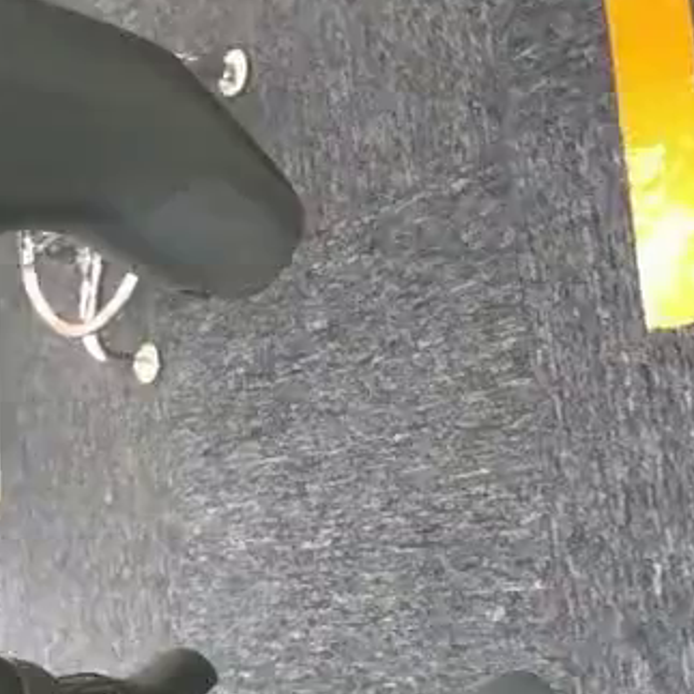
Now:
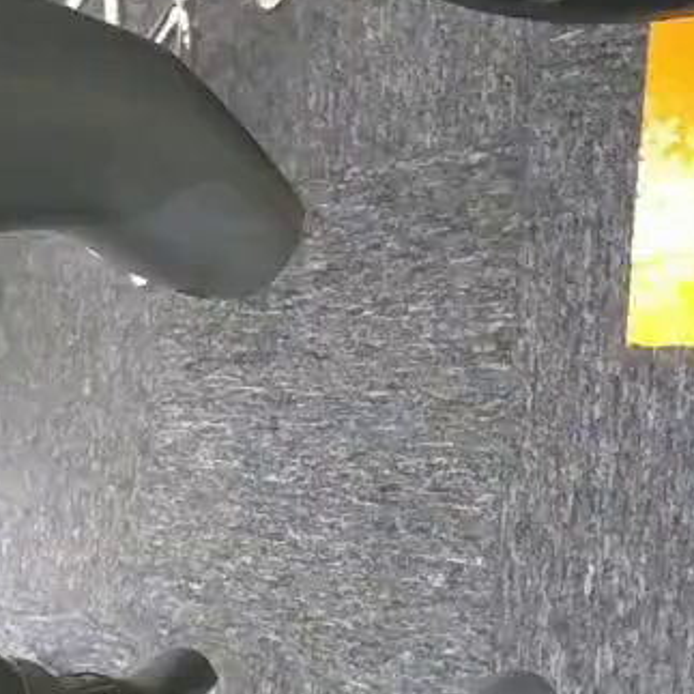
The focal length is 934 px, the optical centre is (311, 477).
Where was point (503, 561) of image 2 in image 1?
[563, 580]
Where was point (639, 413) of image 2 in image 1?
[675, 396]
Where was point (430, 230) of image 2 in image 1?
[426, 265]
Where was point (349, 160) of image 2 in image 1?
[334, 216]
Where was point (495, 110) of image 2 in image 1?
[470, 136]
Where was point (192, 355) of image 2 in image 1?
[208, 440]
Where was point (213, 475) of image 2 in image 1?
[247, 556]
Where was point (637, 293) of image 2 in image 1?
[648, 277]
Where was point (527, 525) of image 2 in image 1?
[581, 536]
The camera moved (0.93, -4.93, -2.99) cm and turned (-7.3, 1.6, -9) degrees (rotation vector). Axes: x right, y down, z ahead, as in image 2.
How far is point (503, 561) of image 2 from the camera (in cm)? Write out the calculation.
In image 1: (563, 580)
Lens distortion: small
Corrected for the turn = (563, 580) rotated by (7.3, -1.6, 9) degrees = (524, 496)
Parallax in y = 496 - 561 = -65 px
Pixels from centre = 496 - 477 = 19 px
Depth = (focal length * move down - pixels from centre * move ahead) / parallax = (934 * (-4.93) - 19 * (-2.99)) / (-65) = (-4604.62 - (-56.81)) / (-65) = -4547.81 / (-65) = 70.0 cm
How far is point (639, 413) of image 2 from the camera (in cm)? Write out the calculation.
In image 1: (675, 396)
Lens distortion: small
Corrected for the turn = (675, 396) rotated by (7.3, -1.6, 9) degrees = (668, 333)
Parallax in y = 333 - 413 = -80 px
Pixels from centre = 333 - 477 = -144 px
Depth = (focal length * move down - pixels from centre * move ahead) / parallax = (934 * (-4.93) - (-144) * (-2.99)) / (-80) = (-4604.62 - 430.56) / (-80) = -5035.18 / (-80) = 62.9 cm
